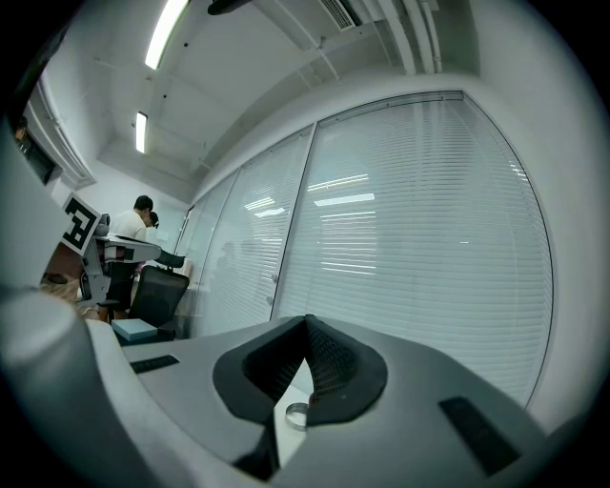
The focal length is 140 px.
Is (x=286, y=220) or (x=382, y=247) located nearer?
(x=382, y=247)

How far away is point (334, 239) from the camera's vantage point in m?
0.575

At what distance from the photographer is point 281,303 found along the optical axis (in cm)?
62.4

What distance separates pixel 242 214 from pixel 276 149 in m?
0.710

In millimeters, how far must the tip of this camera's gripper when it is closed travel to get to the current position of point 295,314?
517

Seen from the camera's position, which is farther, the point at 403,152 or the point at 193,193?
the point at 193,193

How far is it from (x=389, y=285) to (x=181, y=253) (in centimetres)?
328.7

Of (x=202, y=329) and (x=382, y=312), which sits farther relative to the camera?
(x=202, y=329)

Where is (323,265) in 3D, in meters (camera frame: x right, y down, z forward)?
(0.069, 0.084, 0.567)

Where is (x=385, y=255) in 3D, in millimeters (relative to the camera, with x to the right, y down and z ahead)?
(264, 38, 443)

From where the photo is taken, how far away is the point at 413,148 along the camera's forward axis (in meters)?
0.479

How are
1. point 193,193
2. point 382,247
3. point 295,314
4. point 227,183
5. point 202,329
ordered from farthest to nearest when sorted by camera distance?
1. point 193,193
2. point 227,183
3. point 202,329
4. point 295,314
5. point 382,247

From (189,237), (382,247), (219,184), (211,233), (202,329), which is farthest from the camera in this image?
(189,237)

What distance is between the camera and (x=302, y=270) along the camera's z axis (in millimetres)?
617

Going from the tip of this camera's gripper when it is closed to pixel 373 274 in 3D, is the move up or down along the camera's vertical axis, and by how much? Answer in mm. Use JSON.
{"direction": "down", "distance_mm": 49}

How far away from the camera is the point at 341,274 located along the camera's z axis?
20.18 inches

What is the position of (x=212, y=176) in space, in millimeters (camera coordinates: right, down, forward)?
(-1918, -1380, 2465)

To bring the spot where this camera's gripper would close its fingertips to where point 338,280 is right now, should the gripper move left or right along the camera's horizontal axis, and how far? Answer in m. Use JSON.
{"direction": "right", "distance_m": 0.126}

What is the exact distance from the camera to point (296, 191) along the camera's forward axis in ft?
2.544

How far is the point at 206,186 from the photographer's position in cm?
249.0

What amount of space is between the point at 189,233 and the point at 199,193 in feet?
3.412

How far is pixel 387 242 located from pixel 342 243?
0.545 feet

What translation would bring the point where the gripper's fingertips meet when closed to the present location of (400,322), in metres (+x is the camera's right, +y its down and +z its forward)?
(0.289, 0.180, 0.246)

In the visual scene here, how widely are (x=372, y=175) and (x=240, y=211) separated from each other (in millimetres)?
1027

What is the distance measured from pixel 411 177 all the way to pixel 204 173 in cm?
452.8

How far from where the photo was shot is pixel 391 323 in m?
0.366

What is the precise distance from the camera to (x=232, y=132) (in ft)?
6.890
